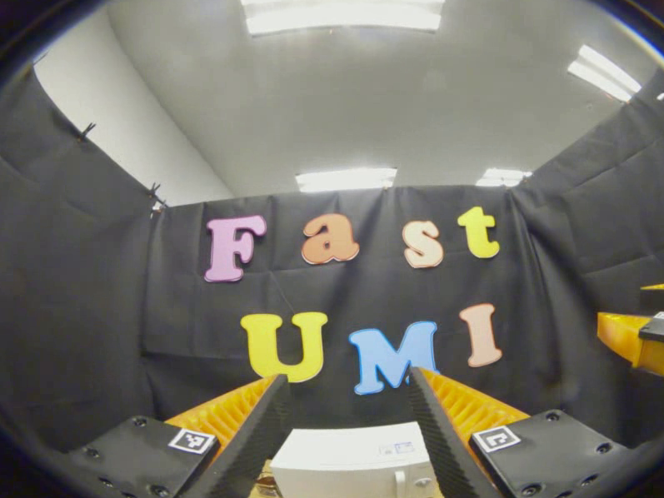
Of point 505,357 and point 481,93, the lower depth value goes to point 505,357.
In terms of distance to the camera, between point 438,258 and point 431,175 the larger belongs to point 431,175.
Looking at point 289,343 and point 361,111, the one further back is point 361,111.
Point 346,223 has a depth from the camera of 4.4 ft.
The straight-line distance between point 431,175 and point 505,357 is 9.3 ft.
